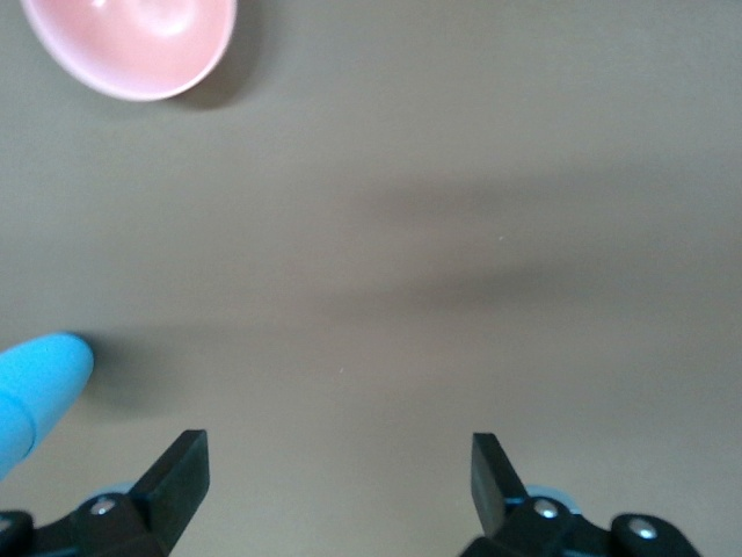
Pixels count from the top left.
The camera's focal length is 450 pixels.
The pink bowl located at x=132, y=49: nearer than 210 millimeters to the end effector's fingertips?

no

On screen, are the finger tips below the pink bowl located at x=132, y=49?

yes

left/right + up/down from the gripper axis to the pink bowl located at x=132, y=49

170 millimeters to the left / 213 millimeters up

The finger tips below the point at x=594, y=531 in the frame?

no

